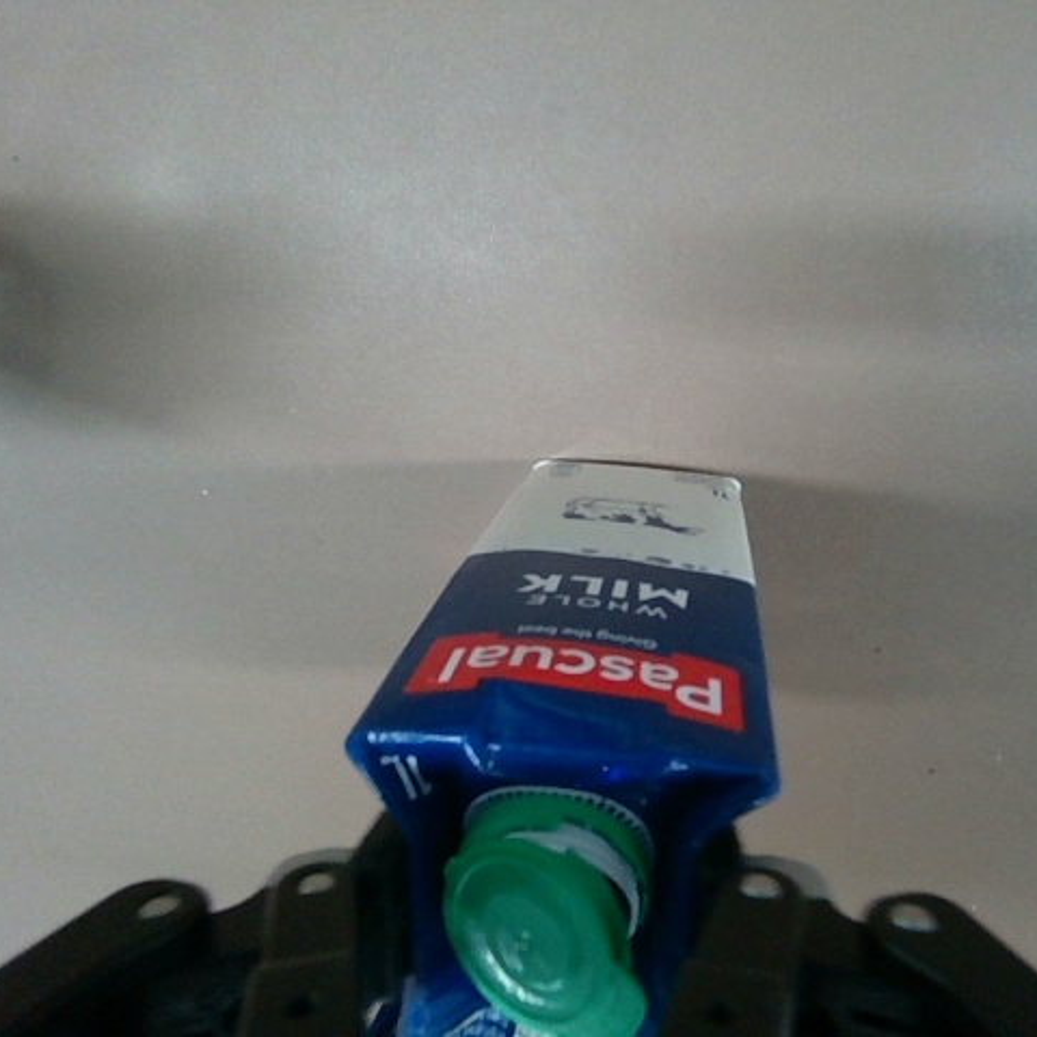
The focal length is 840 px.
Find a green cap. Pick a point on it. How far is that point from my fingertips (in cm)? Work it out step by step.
Where the fingertips would meet: pixel (563, 844), depth: about 16.4 cm
Green cap: pixel (539, 927), depth: about 11.9 cm
Forward = object depth - fingertip depth = 11.9 - 16.4 = -4.5 cm
Right of the fingertips: about -0.1 cm
Down from the fingertips: about -0.5 cm
Distance = sqrt(forward^2 + right^2 + down^2) = sqrt((-4.5)^2 + (-0.1)^2 + (-0.5)^2) = 4.5 cm
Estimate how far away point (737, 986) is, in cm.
8.8
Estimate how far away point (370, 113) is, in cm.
27.3
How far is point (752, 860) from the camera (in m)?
0.13
